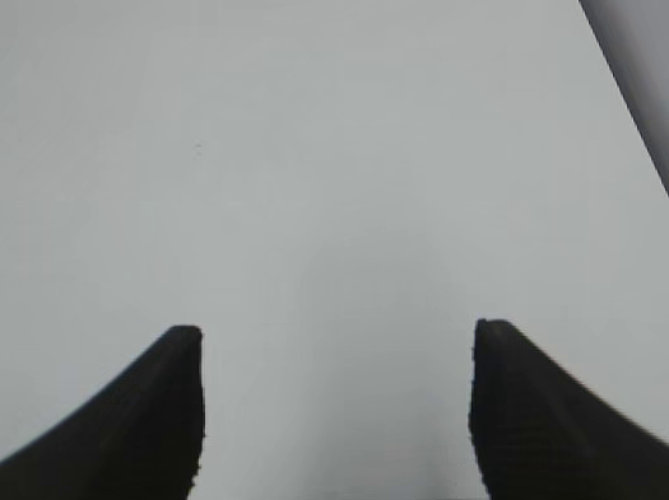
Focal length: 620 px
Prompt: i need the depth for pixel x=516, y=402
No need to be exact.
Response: 10 centimetres.

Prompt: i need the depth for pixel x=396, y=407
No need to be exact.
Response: 35 centimetres.

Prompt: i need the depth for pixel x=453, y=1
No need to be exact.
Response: 58 centimetres.

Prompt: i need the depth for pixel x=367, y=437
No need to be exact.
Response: 35 centimetres.

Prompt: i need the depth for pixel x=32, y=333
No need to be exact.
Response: 38 centimetres.

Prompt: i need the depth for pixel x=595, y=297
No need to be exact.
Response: 40 centimetres.

